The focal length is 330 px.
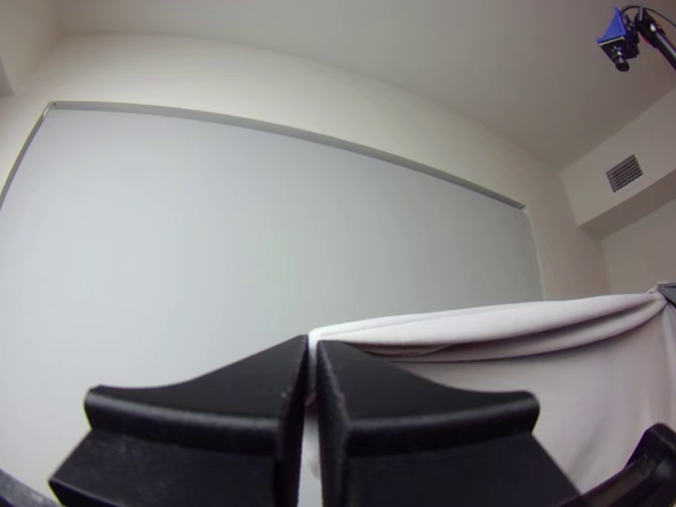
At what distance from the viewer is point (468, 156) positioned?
1.162 m

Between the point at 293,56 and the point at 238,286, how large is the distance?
87.3cm

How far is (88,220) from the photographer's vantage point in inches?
24.61

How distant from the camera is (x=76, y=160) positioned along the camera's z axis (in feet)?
2.156

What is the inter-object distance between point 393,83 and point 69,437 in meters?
1.509

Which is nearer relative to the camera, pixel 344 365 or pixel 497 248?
pixel 344 365

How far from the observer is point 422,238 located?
0.935 metres

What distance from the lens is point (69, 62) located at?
0.726 m

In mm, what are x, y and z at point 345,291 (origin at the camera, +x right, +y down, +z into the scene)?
(17, 93, 789)

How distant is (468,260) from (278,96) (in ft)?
2.614

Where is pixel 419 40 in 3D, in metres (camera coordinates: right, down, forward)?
(0.304, -0.753, 0.948)

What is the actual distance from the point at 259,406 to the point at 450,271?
37.38 inches

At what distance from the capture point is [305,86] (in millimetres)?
1001

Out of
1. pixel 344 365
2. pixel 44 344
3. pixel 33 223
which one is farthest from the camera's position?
pixel 33 223

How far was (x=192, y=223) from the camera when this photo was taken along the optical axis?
0.718m

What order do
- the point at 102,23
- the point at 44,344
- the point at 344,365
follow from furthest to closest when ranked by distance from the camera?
the point at 102,23, the point at 44,344, the point at 344,365

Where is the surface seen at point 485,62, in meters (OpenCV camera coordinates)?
(0.577, -0.722, 0.983)

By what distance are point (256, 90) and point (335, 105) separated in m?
0.266

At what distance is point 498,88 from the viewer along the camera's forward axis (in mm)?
1080

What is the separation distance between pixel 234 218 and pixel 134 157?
34.3 centimetres

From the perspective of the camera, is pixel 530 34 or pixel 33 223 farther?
pixel 530 34

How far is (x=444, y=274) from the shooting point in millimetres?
918
